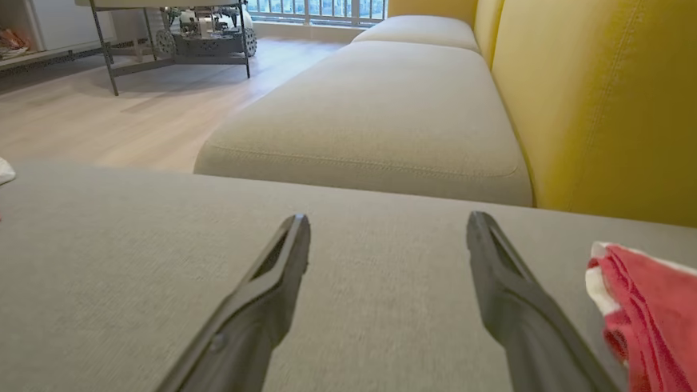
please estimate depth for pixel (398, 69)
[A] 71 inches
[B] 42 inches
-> B
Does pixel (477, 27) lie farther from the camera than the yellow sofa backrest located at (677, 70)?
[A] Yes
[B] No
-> A
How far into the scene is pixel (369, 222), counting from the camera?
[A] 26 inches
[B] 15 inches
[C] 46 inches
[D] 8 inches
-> B
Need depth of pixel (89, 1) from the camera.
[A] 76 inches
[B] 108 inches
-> A
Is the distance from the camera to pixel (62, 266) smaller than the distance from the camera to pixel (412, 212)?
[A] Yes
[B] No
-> A
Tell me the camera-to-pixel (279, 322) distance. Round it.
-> 3 inches
